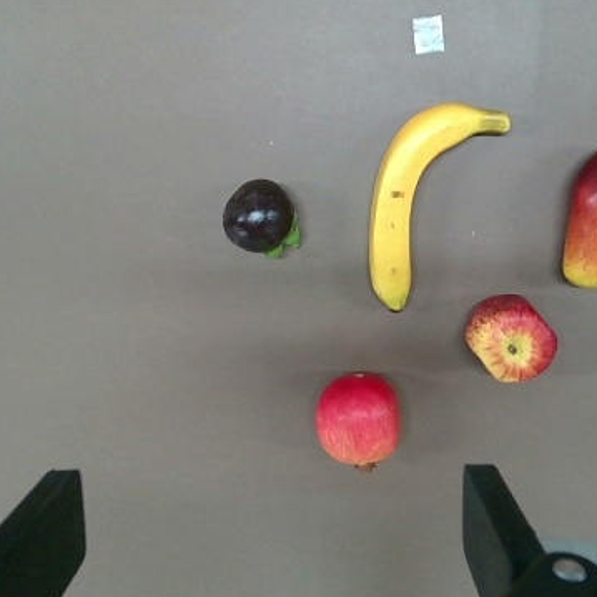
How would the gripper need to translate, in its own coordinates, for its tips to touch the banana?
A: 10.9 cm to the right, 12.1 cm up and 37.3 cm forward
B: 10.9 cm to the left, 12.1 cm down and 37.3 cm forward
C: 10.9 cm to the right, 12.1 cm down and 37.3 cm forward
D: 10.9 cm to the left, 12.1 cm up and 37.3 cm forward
A
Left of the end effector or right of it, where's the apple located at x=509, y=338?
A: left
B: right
B
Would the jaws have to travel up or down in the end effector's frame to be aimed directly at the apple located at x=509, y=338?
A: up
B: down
B
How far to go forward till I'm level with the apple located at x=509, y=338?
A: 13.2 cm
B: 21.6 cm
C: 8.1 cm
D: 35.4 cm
D
